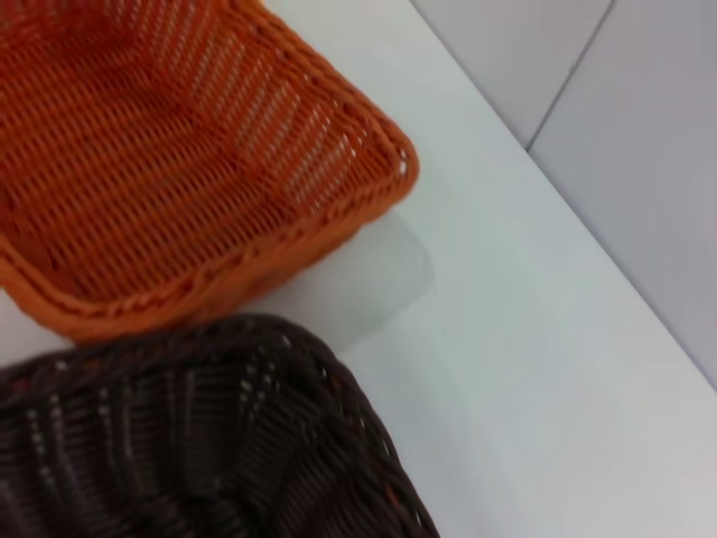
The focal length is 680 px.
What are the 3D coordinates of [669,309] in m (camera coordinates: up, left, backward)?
(-0.026, -0.198, -0.447)

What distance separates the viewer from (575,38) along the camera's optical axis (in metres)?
0.458

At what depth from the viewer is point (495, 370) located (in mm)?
394

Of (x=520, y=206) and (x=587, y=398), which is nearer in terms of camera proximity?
(x=587, y=398)

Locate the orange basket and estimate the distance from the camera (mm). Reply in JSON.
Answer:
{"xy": [168, 146], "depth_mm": 411}

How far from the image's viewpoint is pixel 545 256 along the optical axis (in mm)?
458

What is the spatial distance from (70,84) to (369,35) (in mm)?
240

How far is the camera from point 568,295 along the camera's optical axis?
0.443 meters

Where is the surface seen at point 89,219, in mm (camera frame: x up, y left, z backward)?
(28, 149, -368)

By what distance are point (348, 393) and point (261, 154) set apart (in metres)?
0.198

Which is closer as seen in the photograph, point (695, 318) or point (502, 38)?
point (695, 318)

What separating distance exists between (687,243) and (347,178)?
0.217 m

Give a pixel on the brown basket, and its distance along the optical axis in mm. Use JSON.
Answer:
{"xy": [191, 437], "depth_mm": 283}

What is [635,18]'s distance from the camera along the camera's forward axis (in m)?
0.414

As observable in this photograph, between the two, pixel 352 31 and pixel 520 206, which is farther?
pixel 352 31

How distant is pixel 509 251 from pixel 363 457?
0.787 feet

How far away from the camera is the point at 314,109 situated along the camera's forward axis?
37.8 cm

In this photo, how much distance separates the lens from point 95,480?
26.8 centimetres

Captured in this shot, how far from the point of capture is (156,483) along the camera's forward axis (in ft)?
0.945
